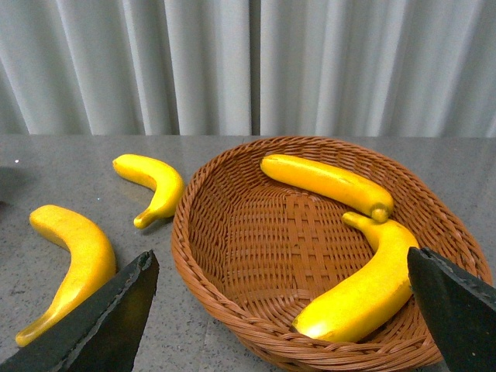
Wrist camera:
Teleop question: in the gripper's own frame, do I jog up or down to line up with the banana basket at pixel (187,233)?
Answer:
down
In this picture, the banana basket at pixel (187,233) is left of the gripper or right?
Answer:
left
